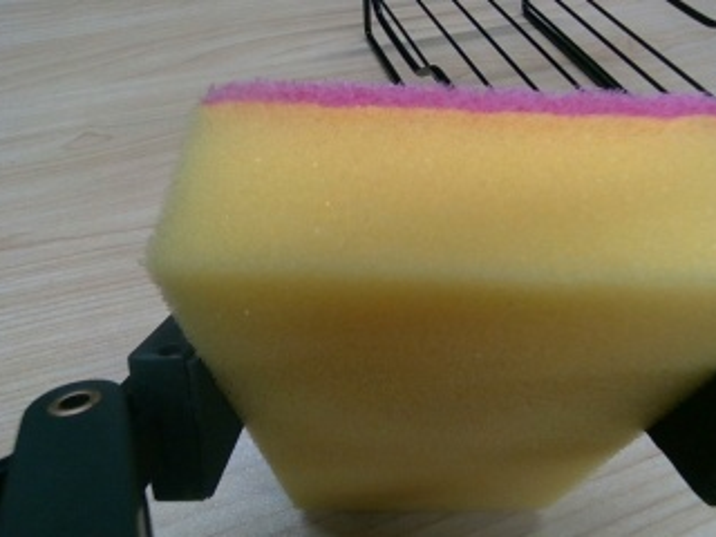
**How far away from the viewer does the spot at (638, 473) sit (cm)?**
Approximately 13.9 cm

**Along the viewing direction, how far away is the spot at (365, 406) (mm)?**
Approximately 66 mm

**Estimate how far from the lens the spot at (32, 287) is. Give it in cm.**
Approximately 18.7 cm

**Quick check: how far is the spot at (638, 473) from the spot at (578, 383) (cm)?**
Approximately 10.7 cm

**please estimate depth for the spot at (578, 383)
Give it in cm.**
Approximately 6.0 cm

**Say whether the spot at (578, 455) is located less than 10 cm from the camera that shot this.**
Yes

